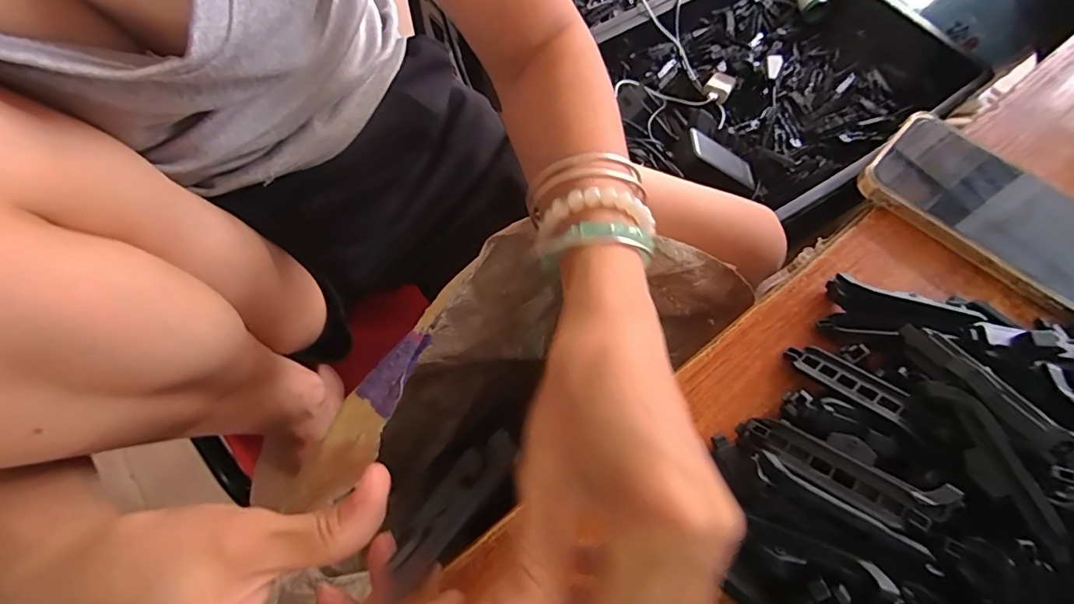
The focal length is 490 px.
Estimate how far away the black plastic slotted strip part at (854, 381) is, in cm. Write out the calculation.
Edges: (788, 348), (903, 410)
Actual size ≈ 6.5 cm
Size in pixels = √((903 − 788)² + (410 − 348)²) = 131 px
Distance from the camera = focal length × actual size ÷ size in pixels = 490 × 6.5 ÷ 131 = 24.3 cm
